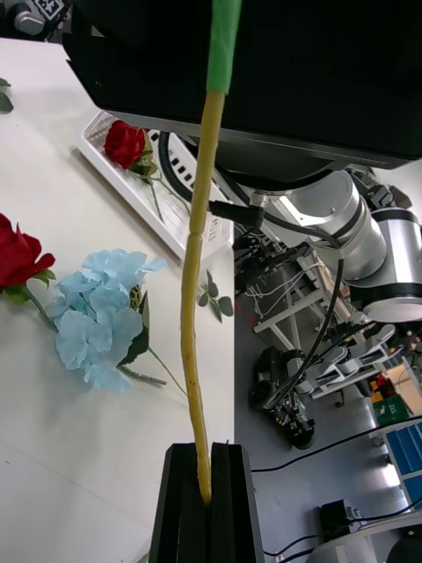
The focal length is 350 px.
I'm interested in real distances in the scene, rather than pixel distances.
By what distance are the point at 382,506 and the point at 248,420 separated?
89.72 inches

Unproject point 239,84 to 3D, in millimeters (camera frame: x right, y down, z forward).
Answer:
(8, -53, 92)

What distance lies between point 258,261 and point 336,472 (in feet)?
8.196

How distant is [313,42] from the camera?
86 millimetres

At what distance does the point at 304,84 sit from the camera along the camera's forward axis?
8.9cm

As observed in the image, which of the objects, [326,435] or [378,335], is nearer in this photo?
[378,335]

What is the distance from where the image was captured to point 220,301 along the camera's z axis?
796 mm

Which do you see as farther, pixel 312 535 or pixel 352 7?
pixel 312 535

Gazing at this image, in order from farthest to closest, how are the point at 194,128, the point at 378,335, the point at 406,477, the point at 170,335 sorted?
1. the point at 406,477
2. the point at 378,335
3. the point at 170,335
4. the point at 194,128

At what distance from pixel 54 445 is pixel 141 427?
0.118 meters

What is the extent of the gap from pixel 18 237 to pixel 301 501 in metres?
2.418

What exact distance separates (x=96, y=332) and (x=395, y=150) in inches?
12.44

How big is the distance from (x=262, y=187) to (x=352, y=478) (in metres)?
3.620

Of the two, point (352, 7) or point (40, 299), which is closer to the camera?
point (352, 7)

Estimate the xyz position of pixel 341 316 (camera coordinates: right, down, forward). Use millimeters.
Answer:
(1064, 278, 2765)

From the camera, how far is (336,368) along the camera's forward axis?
2333mm

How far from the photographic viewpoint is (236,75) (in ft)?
0.300

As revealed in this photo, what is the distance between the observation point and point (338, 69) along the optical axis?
0.087 meters

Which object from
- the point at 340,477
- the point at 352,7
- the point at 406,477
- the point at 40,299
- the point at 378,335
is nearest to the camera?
the point at 352,7

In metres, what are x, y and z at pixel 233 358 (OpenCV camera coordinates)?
(0.050, 0.159, 0.716)

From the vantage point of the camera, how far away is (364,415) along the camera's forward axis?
4.565m

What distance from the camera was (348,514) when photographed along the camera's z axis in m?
2.108

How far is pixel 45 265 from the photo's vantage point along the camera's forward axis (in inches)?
13.72
